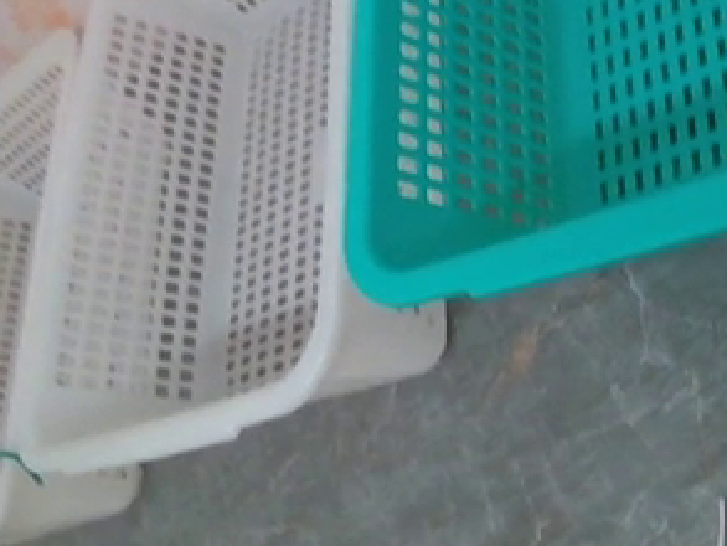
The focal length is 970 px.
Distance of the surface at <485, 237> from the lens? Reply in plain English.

Estimated at 39cm.

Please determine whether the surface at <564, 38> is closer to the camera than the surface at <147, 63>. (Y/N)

Y

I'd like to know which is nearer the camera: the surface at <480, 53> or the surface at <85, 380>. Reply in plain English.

Looks like the surface at <480, 53>.

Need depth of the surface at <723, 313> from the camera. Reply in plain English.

36cm, roughly.

